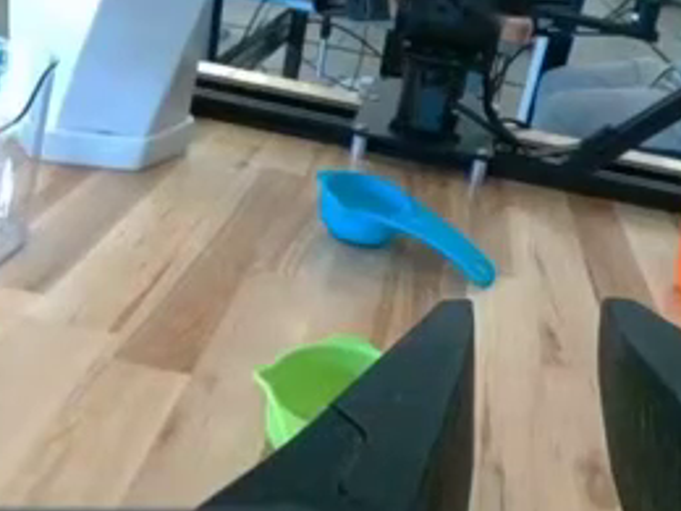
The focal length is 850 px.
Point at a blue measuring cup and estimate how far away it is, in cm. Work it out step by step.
Position in the image: (368, 210)
Endpoints: (320, 196), (477, 246)
Size in pixels = sqrt((477 - 320)^2 + (246 - 196)^2) = 165 px
Real size ≈ 11.0 cm
Depth = focal length * real size / size in pixels = 850 * 11.0 / 165 = 56.7 cm
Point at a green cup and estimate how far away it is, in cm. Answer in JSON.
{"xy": [315, 370], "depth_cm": 38.8}
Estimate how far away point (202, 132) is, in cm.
71.4
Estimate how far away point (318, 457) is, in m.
0.07
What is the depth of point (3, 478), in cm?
31.8
